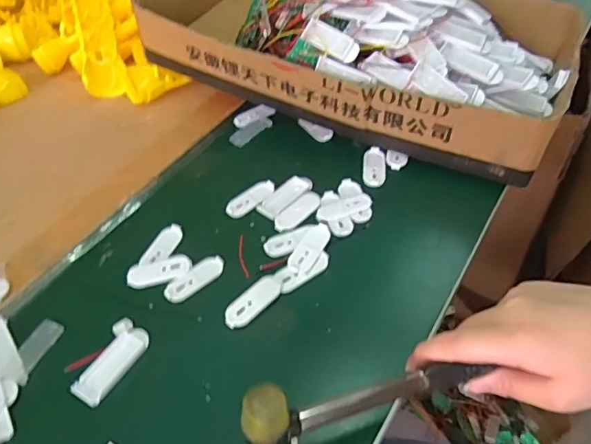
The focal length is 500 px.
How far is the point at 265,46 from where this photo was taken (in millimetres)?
500

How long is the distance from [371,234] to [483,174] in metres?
0.117

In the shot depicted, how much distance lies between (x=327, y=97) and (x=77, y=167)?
0.829 feet

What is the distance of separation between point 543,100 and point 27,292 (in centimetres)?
46.2

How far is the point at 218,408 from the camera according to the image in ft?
1.067

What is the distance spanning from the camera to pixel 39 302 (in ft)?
1.253

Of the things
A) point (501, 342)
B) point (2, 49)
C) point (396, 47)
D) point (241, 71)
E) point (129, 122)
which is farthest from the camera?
point (2, 49)

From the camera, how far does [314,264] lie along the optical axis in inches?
15.63

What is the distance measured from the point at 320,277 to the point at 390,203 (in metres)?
0.103

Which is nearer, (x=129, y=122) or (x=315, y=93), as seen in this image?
(x=315, y=93)

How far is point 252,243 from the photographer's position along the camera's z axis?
1.369 ft

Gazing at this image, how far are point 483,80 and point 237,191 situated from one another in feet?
0.772

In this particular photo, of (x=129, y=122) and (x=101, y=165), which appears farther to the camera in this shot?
(x=129, y=122)

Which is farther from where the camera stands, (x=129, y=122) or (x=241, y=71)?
(x=129, y=122)

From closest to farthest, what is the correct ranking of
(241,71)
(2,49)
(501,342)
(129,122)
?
(501,342), (241,71), (129,122), (2,49)

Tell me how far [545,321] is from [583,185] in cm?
123.3

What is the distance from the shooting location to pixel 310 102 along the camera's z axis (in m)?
0.472

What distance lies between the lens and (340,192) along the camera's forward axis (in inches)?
17.87

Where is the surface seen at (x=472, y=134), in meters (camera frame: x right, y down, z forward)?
(0.147, -0.073, 0.420)

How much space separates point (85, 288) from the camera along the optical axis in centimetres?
38.9

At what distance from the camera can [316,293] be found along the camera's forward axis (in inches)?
15.13

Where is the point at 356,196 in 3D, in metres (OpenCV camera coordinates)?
(0.054, -0.022, 0.444)

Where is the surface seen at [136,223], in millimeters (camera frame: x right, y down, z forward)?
(-139, 1, 438)
